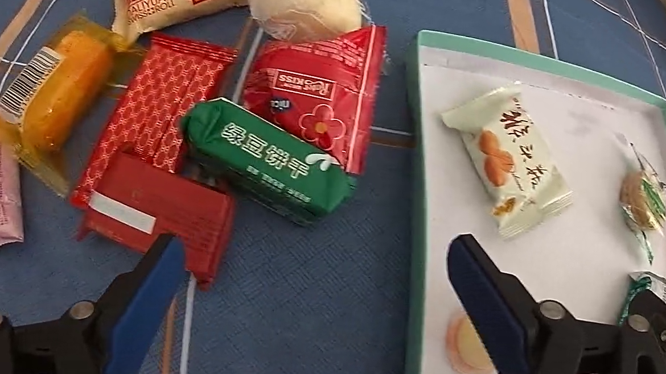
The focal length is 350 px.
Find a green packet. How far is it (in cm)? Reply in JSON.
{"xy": [270, 161], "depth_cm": 14.2}
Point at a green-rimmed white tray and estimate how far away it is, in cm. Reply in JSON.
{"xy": [543, 59], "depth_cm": 19.6}
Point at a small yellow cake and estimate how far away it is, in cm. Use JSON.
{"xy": [467, 337], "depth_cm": 14.8}
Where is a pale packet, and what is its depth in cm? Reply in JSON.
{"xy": [509, 161], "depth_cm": 17.1}
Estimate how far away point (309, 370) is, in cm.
14.4
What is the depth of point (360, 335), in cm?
15.3
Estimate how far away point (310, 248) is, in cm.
16.9
